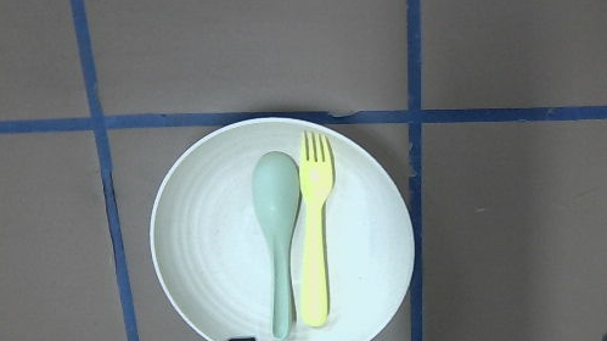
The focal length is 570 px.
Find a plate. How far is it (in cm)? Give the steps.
Location: (207, 253)
Edge pixels: (159, 191), (407, 292)
Apparent size = sqrt((407 - 159)^2 + (292 - 191)^2) = 268 px
Actual size ≈ 20.1 cm
Distance from the camera = focal length * actual size / apparent size = 570 * 20.1 / 268 = 42.8 cm
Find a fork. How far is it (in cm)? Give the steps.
Location: (313, 241)
Edge pixels: (316, 327), (317, 133)
Apparent size = sqrt((317 - 316)^2 + (327 - 133)^2) = 194 px
Actual size ≈ 15.6 cm
Distance from the camera = focal length * actual size / apparent size = 570 * 15.6 / 194 = 45.8 cm
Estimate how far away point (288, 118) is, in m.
0.428
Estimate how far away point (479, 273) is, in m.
0.458
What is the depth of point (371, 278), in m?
0.459
